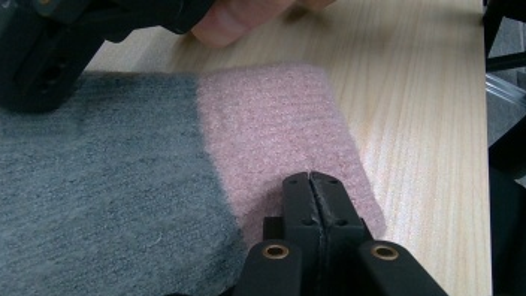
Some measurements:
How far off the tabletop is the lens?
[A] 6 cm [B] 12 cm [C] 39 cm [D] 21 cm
B
